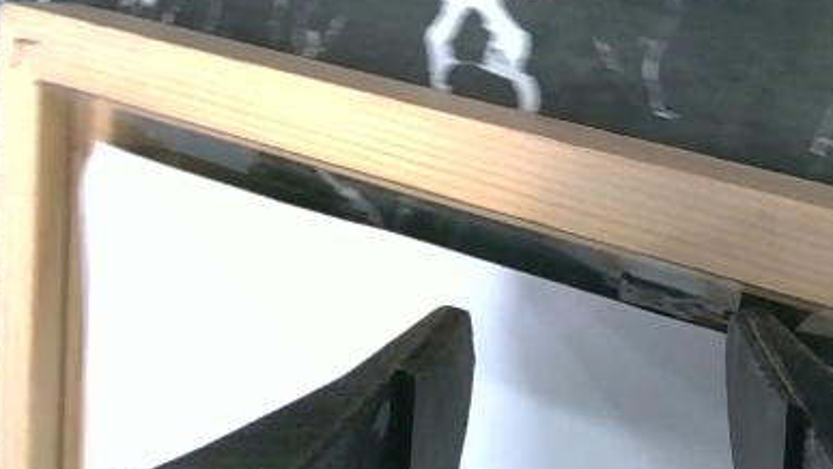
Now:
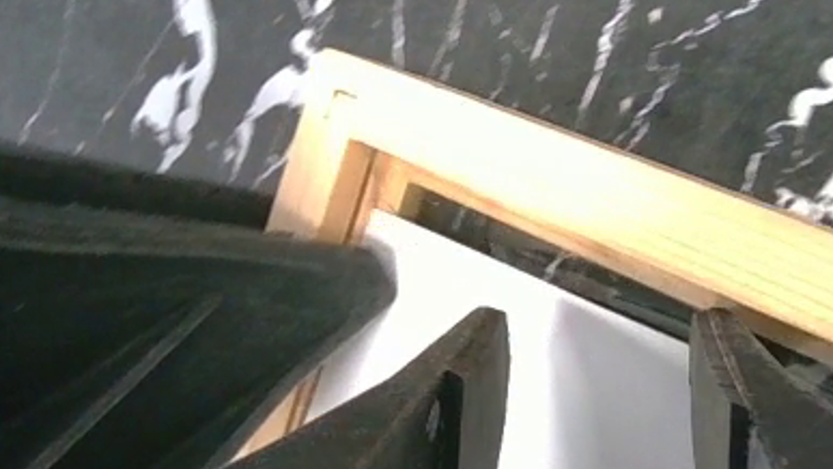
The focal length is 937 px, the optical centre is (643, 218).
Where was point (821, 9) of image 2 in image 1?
out of view
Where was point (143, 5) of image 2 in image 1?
out of view
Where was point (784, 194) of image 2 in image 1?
out of view
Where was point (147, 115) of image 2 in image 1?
out of view
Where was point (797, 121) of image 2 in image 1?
out of view
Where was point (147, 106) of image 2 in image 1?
out of view
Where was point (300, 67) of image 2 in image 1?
out of view
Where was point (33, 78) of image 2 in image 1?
out of view
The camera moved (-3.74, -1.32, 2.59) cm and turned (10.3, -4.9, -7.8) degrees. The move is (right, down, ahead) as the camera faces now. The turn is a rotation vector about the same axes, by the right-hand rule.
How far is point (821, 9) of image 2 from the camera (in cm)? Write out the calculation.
Same point in image 1: out of view, so can't triangulate
Estimated depth ≈ 15.8 cm
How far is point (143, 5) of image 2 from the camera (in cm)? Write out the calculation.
Same point in image 1: out of view, so can't triangulate
Estimated depth ≈ 24.5 cm
